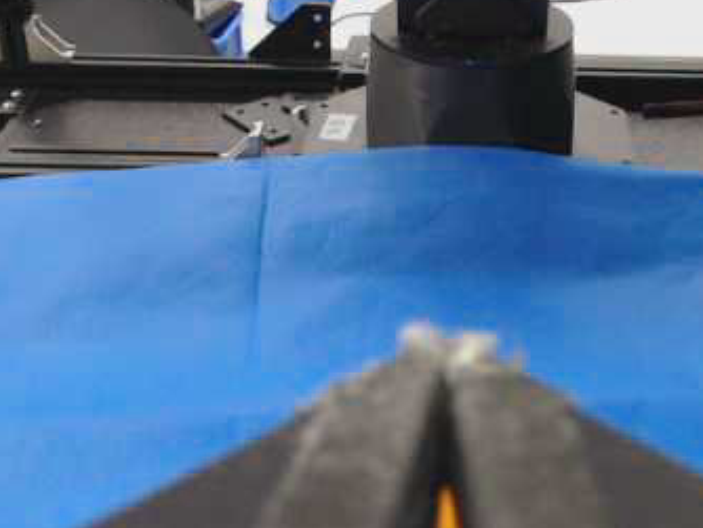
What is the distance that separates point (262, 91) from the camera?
95.8 centimetres

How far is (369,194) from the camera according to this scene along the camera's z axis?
0.757 metres

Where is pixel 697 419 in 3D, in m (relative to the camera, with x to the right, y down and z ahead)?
(0.157, 0.070, 0.608)

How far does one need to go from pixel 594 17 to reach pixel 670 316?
18.62 inches

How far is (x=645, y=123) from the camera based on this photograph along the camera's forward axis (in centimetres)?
90.7

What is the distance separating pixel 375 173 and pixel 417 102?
0.046m

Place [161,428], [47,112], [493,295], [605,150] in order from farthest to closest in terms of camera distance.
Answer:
1. [47,112]
2. [605,150]
3. [493,295]
4. [161,428]

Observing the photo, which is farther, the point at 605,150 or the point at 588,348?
the point at 605,150

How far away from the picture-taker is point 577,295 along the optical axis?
0.700 m

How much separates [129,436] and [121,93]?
407 millimetres

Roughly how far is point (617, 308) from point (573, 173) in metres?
0.107

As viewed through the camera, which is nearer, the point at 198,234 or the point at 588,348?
the point at 588,348

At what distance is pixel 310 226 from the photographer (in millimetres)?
746

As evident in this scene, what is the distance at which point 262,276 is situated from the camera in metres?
0.725

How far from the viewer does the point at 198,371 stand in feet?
2.171

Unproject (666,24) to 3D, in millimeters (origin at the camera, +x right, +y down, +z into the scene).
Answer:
(250, -191, 1082)

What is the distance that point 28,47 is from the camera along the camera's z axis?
0.983 meters

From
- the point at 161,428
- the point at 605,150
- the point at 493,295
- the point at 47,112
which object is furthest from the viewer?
the point at 47,112

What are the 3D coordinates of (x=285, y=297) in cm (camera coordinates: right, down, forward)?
(-3.4, 1.7, 71.1)

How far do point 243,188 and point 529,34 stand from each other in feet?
0.596

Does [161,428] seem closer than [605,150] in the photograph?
Yes

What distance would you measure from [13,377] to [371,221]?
0.205 m

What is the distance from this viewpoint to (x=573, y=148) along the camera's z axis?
83.3 centimetres
